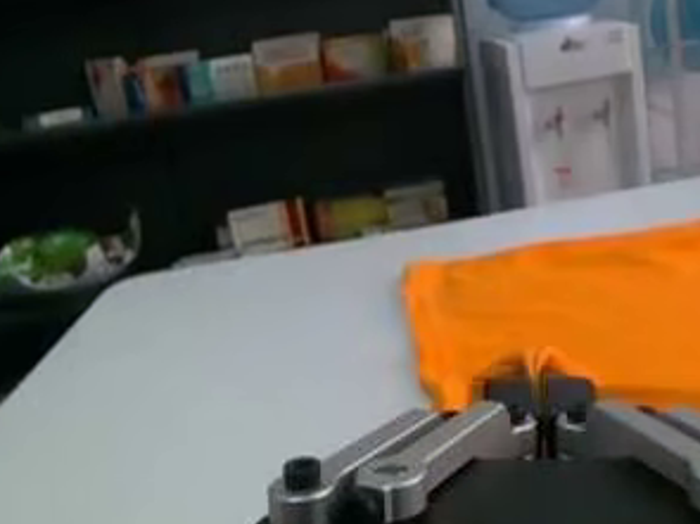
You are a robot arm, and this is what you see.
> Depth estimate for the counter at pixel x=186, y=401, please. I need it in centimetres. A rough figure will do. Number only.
50
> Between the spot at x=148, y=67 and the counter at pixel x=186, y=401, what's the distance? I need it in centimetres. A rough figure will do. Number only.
152
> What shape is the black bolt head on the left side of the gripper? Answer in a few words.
Round, like a short cylinder
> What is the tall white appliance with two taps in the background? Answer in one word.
Dispenser
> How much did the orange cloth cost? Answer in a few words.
Can't tell from the photo
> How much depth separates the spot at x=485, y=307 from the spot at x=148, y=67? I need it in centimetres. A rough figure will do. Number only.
135
